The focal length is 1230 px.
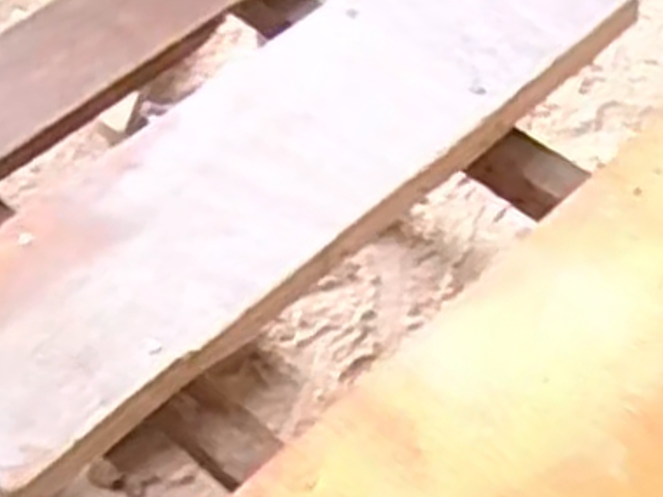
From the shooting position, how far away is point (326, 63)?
56.1 centimetres

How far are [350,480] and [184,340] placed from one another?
0.09 m

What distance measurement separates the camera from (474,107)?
1.785 ft

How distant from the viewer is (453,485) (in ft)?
1.41

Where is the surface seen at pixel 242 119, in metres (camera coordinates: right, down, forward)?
(-0.040, -0.058, 0.549)

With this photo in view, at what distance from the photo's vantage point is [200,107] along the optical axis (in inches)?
21.96

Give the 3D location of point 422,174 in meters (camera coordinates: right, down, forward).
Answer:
(0.039, -0.032, 0.525)

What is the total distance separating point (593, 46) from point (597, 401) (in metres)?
0.20

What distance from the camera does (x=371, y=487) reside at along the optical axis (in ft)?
1.42

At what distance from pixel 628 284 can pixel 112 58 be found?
27.3 cm

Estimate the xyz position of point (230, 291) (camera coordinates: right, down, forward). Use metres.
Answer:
(-0.040, 0.017, 0.488)

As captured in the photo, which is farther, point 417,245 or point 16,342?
point 417,245

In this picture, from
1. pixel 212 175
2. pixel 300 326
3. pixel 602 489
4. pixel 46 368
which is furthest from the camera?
pixel 300 326

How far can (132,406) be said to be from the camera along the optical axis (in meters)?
0.47

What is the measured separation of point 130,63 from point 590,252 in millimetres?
243

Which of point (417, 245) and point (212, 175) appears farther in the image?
point (417, 245)

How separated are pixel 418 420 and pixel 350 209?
10.6 cm

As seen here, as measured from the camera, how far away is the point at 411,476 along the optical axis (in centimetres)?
43.3

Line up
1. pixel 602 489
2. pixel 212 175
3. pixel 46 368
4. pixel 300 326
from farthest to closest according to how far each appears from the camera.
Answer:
pixel 300 326
pixel 212 175
pixel 46 368
pixel 602 489

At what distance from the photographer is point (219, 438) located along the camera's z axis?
47.2 cm

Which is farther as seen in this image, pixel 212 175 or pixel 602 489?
pixel 212 175

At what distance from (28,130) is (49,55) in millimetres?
49

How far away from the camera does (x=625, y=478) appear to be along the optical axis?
42.5cm
